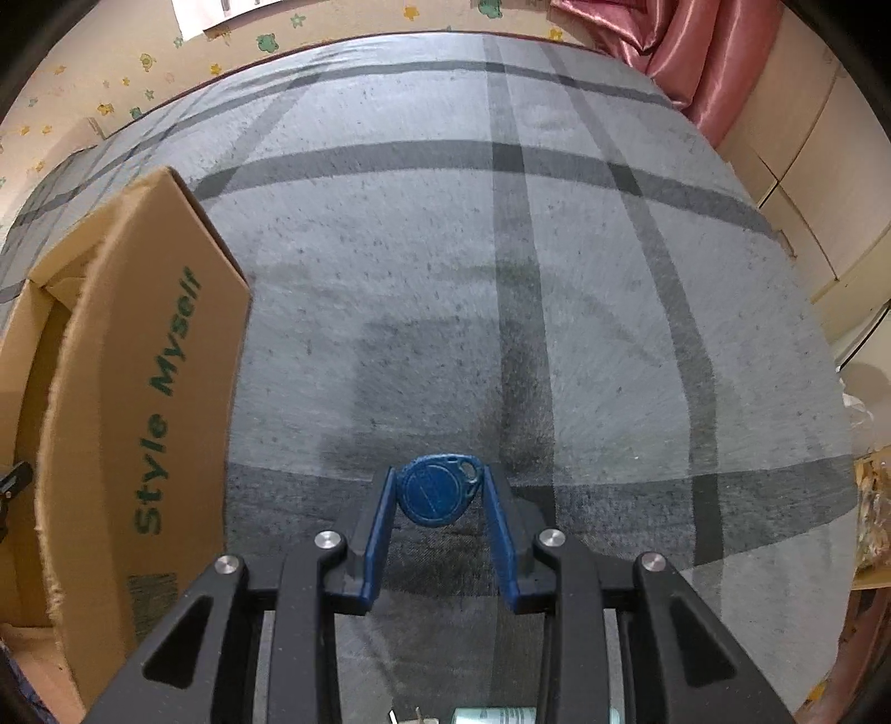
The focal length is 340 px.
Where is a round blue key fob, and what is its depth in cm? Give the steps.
Pixel: (437, 490)
Opposite edges: (440, 454), (440, 527)
Apparent size = 527 - 454 = 73 px
Actual size ≈ 2.7 cm
Depth = focal length * actual size / apparent size = 340 * 2.7 / 73 = 12.6 cm
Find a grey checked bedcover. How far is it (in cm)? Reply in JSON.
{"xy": [501, 307], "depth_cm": 19.5}
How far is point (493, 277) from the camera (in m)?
0.20
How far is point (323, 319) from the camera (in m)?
0.20
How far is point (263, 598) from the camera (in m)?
0.06
